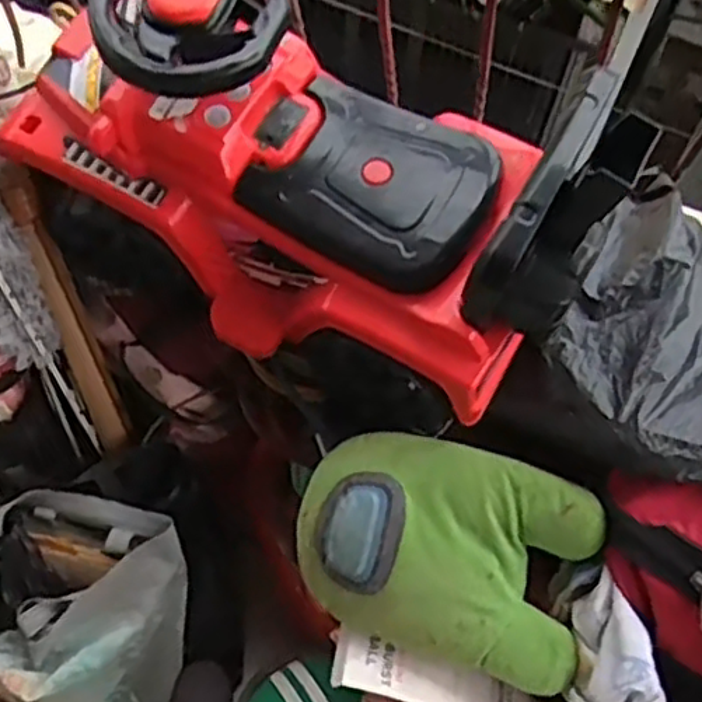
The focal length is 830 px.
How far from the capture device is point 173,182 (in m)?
0.868

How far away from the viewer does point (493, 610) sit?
85.2 centimetres

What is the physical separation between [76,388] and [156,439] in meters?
0.124

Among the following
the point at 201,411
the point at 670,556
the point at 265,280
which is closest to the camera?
the point at 670,556

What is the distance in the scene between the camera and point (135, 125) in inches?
33.41

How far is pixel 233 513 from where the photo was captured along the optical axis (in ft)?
3.755

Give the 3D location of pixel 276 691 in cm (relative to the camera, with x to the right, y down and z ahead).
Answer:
(-9.1, 42.1, 103.4)

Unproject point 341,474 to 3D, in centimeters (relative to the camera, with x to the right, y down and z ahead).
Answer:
(-1.0, 12.9, 86.8)

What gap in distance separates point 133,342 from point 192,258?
0.211 meters

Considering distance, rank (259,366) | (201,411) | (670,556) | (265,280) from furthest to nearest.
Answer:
(201,411), (259,366), (265,280), (670,556)

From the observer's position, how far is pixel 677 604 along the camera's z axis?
0.807 metres

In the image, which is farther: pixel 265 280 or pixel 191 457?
pixel 191 457

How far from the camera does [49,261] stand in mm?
999

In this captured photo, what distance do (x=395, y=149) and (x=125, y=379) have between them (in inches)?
18.70

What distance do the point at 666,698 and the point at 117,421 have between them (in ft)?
2.371

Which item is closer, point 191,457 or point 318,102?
point 318,102

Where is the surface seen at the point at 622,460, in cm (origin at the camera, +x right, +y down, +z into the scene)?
(27.4, 11.0, 82.9)

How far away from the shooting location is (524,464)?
2.842ft

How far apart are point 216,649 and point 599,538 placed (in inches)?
24.33

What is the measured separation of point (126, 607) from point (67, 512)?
13.8cm

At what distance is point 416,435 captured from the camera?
2.948ft

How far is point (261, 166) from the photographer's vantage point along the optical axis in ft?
2.787
